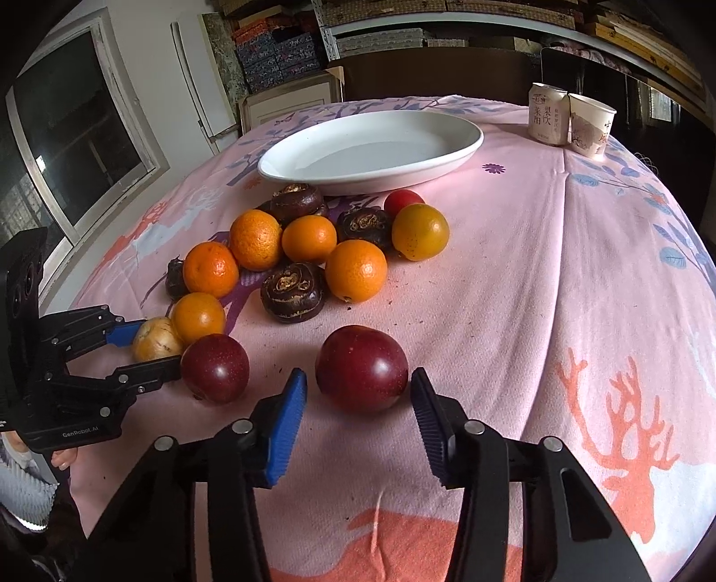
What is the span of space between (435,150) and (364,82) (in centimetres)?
106.2

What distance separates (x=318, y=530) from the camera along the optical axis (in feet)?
0.289

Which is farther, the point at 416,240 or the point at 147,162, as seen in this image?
the point at 147,162

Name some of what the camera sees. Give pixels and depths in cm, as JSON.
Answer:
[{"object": "dark red plum", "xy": [361, 367], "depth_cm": 10.4}, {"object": "pink tablecloth", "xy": [537, 291], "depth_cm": 14.1}]

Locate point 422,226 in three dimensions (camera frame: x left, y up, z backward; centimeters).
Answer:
(-3.8, 4.7, -15.8)

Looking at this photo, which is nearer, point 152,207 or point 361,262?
point 361,262

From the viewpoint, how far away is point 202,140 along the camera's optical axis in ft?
3.656

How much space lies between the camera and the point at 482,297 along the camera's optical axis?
5.90 inches

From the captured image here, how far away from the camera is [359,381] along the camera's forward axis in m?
0.103

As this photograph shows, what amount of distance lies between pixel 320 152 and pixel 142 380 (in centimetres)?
33.6

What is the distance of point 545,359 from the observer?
115mm

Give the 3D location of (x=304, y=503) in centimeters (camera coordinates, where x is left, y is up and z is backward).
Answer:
(2.4, -8.8, -9.7)

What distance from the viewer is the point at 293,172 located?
0.297 meters

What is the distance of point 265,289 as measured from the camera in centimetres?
16.4

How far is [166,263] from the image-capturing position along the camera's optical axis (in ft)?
0.859

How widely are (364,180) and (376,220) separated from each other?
0.125 feet

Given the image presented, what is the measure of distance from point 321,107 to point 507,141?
48.3cm
